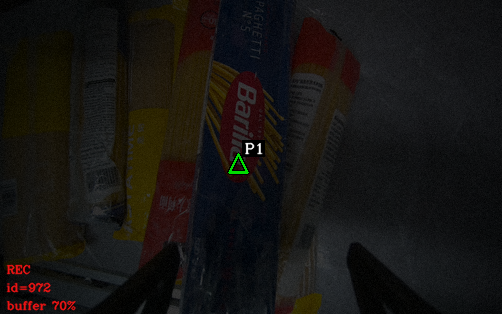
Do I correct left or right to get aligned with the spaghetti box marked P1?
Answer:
left
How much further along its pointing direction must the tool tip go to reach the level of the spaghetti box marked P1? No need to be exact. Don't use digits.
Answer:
five centimetres
